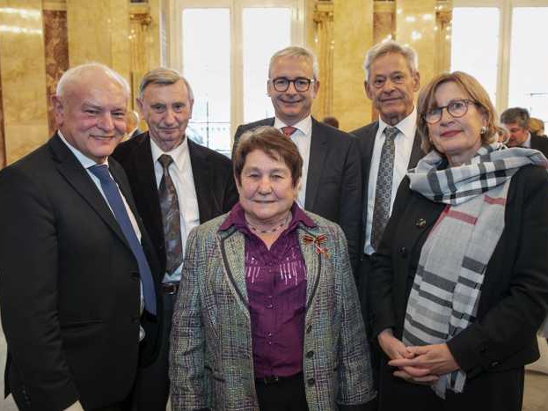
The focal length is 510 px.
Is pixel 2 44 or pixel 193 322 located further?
pixel 2 44

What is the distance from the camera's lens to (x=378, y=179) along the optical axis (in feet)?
9.21

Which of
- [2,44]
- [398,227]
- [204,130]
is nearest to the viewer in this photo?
[398,227]

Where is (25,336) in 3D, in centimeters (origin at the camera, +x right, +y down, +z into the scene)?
(-82, 43, 168)

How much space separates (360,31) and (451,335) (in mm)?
6866

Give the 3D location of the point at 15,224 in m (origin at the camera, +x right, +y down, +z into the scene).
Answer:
(-0.84, 0.06, 1.66)

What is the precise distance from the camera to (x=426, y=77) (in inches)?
310

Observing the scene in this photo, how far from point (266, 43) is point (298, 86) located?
7.23m

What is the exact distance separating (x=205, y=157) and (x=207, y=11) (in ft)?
25.0

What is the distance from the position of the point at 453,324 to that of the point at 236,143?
1126 mm

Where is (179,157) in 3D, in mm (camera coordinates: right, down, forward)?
(-485, -242, 2594)

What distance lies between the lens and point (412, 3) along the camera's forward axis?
25.8ft

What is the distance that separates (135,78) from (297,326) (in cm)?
764

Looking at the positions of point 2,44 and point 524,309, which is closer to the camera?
point 524,309

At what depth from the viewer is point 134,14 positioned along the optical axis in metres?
8.81

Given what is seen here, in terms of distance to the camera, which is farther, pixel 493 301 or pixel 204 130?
pixel 204 130

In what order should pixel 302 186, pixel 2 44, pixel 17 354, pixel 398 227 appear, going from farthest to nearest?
pixel 2 44
pixel 302 186
pixel 398 227
pixel 17 354

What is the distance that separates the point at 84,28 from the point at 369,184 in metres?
6.87

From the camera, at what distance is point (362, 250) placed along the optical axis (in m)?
2.82

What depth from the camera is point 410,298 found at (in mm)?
2033

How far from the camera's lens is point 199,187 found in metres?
2.56

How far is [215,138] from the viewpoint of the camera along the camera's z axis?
973 centimetres

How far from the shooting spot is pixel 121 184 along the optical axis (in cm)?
223
